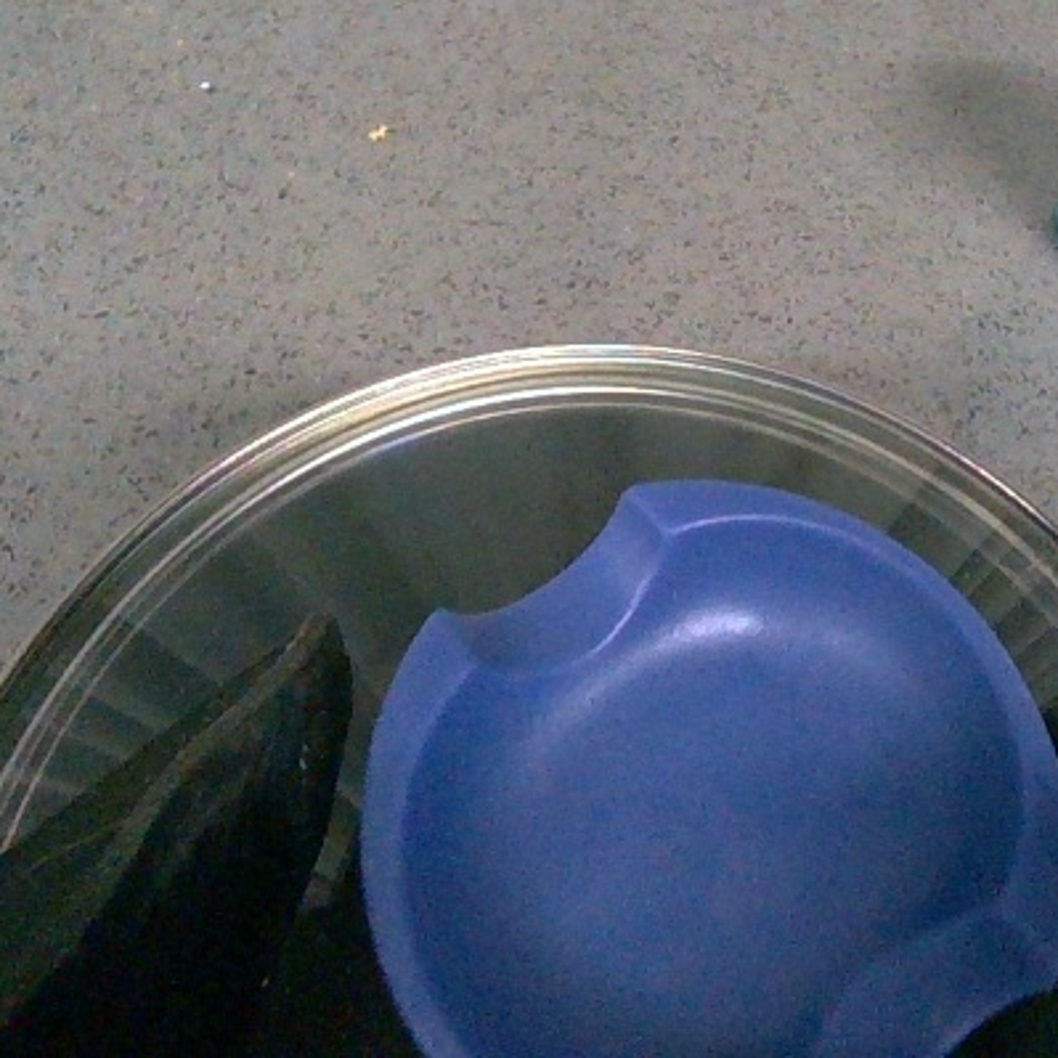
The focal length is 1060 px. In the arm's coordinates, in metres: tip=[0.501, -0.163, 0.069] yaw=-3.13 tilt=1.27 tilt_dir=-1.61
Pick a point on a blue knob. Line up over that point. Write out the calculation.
Blue knob: pixel (706, 778)
Where the gripper would land: (758, 659)
Offset right in the image ≈ -0.005 m
Offset up in the image ≈ -0.012 m
Image right, in the arm's axes = (cos(yaw), sin(yaw)) = (cos(-3.13), sin(-3.13)) = (-1.000, -0.012)
Image up, in the arm's axes = (-sin(yaw), cos(yaw)) = (0.012, -1.000)
Move = offset right · image right + offset up · image up = -0.005 · (-1.000, -0.012) + (-0.012) · (0.012, -1.000) = (0.005, 0.012) m
Goal = tip + move = (0.501, -0.163) + (0.005, 0.012) = (0.506, -0.151) m
Length of the move = √(0.005² + 0.012²) = 0.013 m
Lined up before moving (within 0.02 m)? 0.013 < 0.02, so yes
